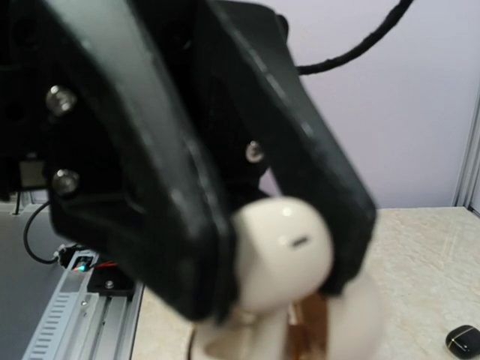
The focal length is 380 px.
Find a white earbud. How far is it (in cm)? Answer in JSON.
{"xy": [286, 253], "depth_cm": 4.9}
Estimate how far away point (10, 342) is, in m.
0.415
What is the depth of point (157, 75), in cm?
6.0
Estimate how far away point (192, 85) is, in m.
0.109
